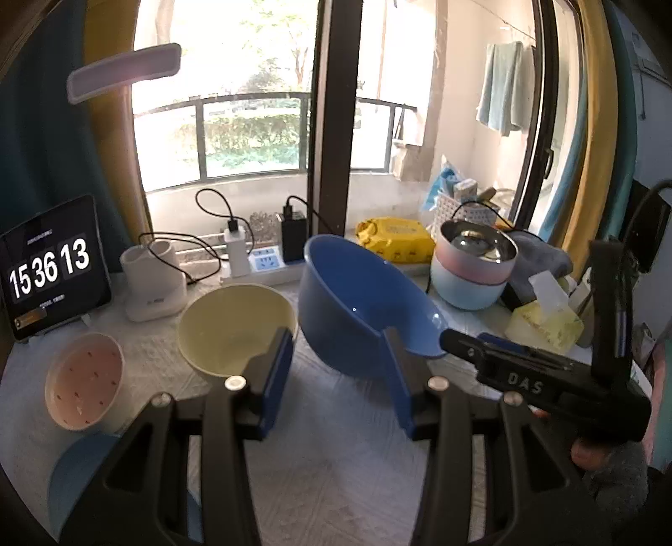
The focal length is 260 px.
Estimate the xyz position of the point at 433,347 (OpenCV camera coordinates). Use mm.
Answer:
(93, 72, 222)

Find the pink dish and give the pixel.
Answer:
(84, 380)

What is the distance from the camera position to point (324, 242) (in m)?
0.254

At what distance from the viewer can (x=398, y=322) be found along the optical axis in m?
0.282

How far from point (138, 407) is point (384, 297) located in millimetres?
310

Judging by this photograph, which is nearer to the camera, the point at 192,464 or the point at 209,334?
the point at 192,464

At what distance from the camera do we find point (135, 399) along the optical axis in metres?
0.189

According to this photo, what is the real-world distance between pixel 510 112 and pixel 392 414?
5.860 ft

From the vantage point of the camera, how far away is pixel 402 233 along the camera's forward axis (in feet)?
1.287

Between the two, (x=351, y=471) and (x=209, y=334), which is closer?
(x=351, y=471)

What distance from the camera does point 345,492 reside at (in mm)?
153

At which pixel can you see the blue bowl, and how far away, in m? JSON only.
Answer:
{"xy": [361, 302], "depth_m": 0.296}

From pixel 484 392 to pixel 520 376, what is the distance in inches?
6.48

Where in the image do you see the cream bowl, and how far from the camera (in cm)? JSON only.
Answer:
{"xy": [235, 325], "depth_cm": 26.9}

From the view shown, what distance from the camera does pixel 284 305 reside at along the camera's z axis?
25.1 cm

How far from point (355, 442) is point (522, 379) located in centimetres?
15.6

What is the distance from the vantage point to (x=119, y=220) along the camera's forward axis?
0.956 feet

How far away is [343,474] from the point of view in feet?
0.547

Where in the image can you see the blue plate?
(80, 483)

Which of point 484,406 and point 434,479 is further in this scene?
point 484,406

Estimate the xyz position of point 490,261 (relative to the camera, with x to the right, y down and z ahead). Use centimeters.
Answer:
(18.4, -1.1, 26.3)
